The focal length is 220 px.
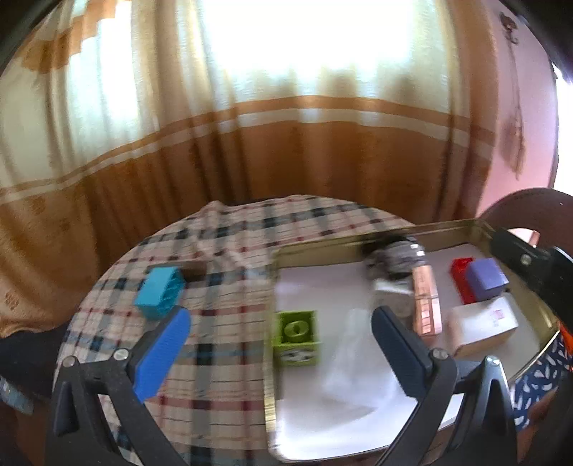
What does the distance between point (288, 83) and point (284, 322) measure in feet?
1.736

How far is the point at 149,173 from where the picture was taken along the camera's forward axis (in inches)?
26.57

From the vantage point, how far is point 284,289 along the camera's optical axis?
23.0 centimetres

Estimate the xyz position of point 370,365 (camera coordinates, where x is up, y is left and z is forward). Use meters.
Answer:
(-0.091, -0.069, 0.139)

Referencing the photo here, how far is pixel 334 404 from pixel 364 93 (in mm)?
517

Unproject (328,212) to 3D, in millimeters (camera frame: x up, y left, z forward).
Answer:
(54, -80, 351)

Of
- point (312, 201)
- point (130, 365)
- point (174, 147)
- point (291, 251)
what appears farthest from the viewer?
point (174, 147)

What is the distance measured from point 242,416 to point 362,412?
0.096 metres

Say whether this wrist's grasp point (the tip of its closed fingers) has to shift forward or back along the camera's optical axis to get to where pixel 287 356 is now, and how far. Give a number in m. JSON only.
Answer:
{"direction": "forward", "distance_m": 0.021}

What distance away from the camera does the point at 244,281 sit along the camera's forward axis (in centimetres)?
26.1

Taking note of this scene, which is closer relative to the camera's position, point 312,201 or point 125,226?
point 312,201

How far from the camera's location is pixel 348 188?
0.533 meters

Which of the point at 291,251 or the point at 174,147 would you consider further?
the point at 174,147

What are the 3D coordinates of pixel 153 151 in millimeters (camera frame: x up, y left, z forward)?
(313, 424, 595)

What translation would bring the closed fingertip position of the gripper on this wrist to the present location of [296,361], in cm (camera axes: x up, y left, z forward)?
(-5.7, -1.3, 2.6)

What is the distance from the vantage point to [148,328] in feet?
0.704

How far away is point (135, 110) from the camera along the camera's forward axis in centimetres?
52.9

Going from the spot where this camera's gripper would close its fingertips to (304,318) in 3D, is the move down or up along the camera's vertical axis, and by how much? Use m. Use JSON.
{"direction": "down", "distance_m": 0.022}

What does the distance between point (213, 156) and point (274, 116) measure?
22.1 cm

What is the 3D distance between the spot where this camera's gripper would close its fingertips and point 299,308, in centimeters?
8.9

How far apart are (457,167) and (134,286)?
25.69 inches

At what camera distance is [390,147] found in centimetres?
42.9

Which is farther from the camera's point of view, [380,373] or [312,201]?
[312,201]

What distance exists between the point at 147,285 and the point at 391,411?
0.285 m

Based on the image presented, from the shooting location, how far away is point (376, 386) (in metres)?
0.126

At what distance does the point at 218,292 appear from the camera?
0.255 metres

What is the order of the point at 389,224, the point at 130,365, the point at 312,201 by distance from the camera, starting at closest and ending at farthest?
the point at 130,365
the point at 389,224
the point at 312,201
